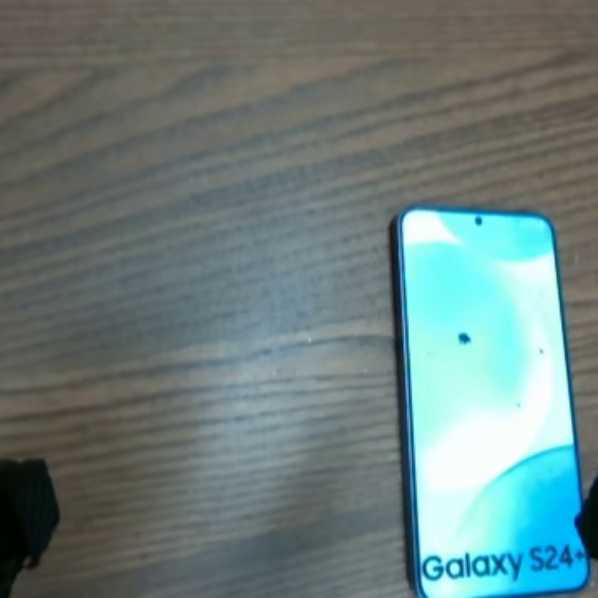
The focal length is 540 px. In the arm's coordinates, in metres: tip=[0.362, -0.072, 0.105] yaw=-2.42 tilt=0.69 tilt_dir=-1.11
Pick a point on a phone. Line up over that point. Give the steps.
Phone: at (489, 424)
Going straight down, the gripper lands at: (230, 451)
Offset right in the image ~ 0.102 m
Offset up in the image ~ 0.010 m
Image right, in the arm's axes = (cos(yaw), sin(yaw)) = (cos(-2.42), sin(-2.42)) = (-0.751, -0.661)
Image up, in the arm's axes = (-sin(yaw), cos(yaw)) = (0.661, -0.751)
Move = offset right * image right + offset up * image up = 0.102 * (-0.751, -0.661) + 0.010 * (0.661, -0.751) = (-0.070, -0.075) m
Target = tip + move = (0.362, -0.072) + (-0.070, -0.075) = (0.292, -0.147) m
Length of the move = sqrt((-0.070)**2 + (-0.075)**2) = 0.103 m
Lined up before moving (within 0.02 m)? 0.103 >= 0.02, so no
